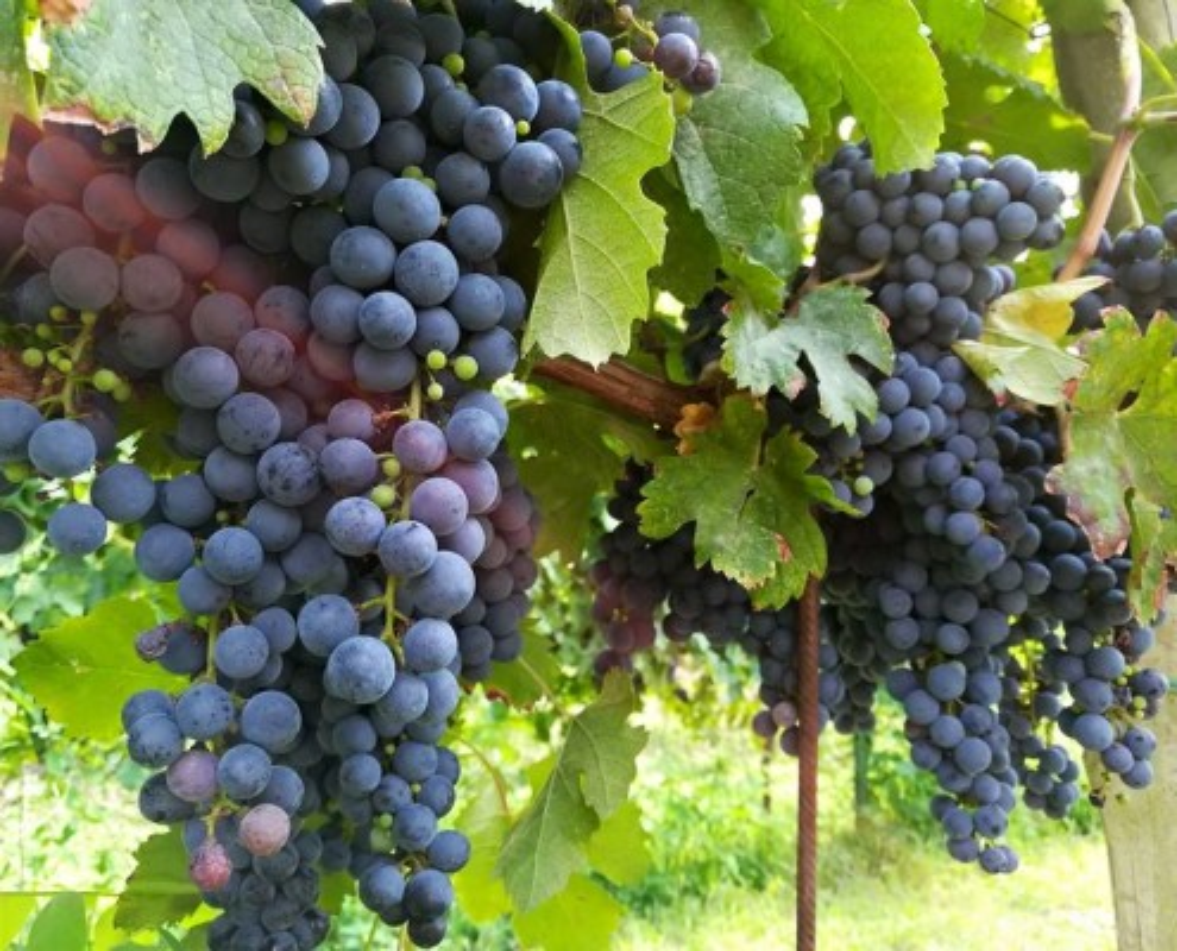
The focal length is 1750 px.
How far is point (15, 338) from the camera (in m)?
0.409
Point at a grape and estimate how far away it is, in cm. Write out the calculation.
Position in the image: (360, 671)
Opposite edges: (324, 685), (391, 655)
Apparent size = sqrt((391 - 324)^2 + (685 - 655)^2) = 73 px
Physical size ≈ 1.6 cm
Depth = focal length * physical size / apparent size = 1750 * 1.6 / 73 = 38.4 cm
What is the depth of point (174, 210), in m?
0.393
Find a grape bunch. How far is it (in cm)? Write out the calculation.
Position in the image: (930, 531)
Opposite edges: (866, 153), (987, 866)
Apparent size = sqrt((987 - 866)^2 + (866 - 153)^2) = 723 px
Physical size ≈ 23.3 cm
Depth = focal length * physical size / apparent size = 1750 * 23.3 / 723 = 56.4 cm
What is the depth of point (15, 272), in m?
0.409
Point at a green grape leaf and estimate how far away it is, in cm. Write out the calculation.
Position in the image: (602, 224)
Opposite edges: (578, 357), (631, 84)
Apparent size = sqrt((631 - 578)^2 + (357 - 84)^2) = 278 px
Physical size ≈ 6.9 cm
Depth = focal length * physical size / apparent size = 1750 * 6.9 / 278 = 43.4 cm
